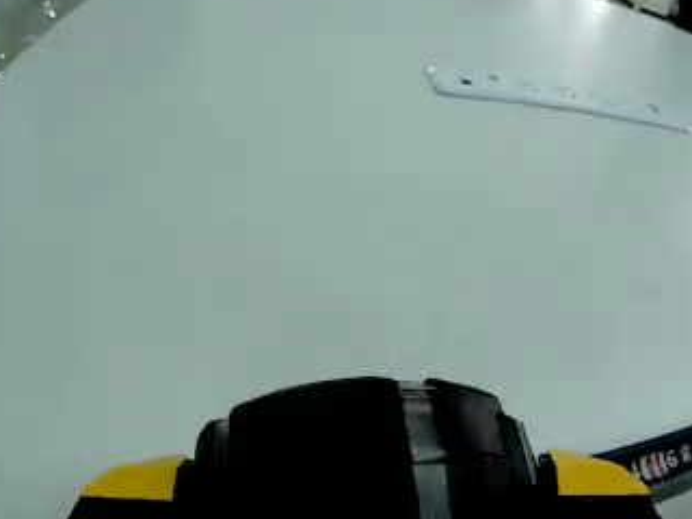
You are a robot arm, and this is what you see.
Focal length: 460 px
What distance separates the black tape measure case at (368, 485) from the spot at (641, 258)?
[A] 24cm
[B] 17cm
A
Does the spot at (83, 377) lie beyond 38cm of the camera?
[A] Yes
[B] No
B
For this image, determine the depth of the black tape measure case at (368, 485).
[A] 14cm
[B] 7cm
B
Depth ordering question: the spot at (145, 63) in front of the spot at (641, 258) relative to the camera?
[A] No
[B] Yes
A
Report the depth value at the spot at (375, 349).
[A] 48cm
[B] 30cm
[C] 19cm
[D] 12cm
C
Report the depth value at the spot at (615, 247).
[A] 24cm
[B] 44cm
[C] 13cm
A
